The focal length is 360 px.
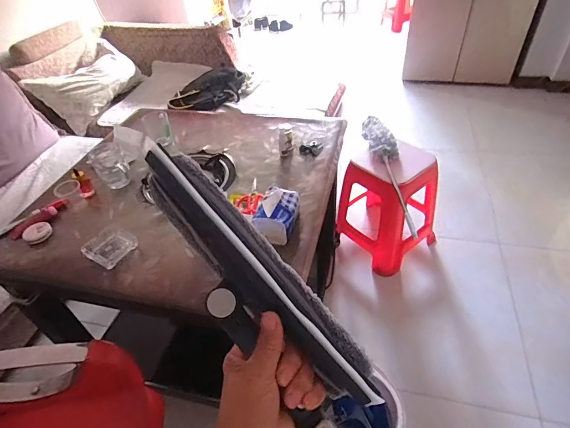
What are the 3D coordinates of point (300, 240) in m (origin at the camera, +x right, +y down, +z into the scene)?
(0.042, 0.068, 0.933)

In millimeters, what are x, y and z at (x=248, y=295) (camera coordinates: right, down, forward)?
(-30, 67, 297)

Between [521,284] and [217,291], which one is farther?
[521,284]

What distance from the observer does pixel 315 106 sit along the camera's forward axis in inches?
85.13

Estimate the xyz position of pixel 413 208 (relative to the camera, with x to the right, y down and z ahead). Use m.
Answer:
(0.645, -0.029, 1.814)

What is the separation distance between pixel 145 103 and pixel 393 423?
2318 mm

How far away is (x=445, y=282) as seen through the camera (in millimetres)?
1642

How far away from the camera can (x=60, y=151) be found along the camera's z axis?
195.4cm

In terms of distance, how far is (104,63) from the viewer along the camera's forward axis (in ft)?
7.69

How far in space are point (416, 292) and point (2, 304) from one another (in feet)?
5.33

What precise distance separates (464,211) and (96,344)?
209.9 cm

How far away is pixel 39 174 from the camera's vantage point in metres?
1.84

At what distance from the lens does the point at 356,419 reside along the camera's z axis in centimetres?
114.5

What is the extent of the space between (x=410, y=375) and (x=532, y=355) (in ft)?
1.84

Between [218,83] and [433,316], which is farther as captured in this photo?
[218,83]

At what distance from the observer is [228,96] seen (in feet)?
7.36

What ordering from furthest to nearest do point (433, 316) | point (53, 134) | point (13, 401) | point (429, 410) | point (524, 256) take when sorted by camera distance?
1. point (53, 134)
2. point (524, 256)
3. point (433, 316)
4. point (429, 410)
5. point (13, 401)

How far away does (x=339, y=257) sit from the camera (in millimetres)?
1793

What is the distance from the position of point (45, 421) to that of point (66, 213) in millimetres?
561

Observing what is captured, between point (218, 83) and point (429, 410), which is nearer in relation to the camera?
point (429, 410)

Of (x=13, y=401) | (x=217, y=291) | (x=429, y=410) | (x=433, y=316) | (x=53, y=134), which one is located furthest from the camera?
(x=53, y=134)

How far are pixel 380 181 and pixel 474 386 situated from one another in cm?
82.3

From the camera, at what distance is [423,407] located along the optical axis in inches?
48.45
